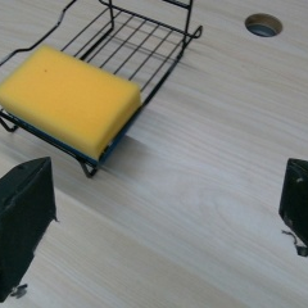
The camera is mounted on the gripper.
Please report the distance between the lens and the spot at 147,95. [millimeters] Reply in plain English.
The spot at 147,95 is at a depth of 317mm.

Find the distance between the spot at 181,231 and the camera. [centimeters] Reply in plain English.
The spot at 181,231 lies at roughly 24.1cm from the camera.

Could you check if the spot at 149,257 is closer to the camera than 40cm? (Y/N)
Y

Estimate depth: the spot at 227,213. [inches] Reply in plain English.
The z-distance from the camera to the spot at 227,213 is 9.8in.

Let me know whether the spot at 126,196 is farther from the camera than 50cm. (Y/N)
N

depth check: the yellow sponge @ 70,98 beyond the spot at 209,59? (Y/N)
N

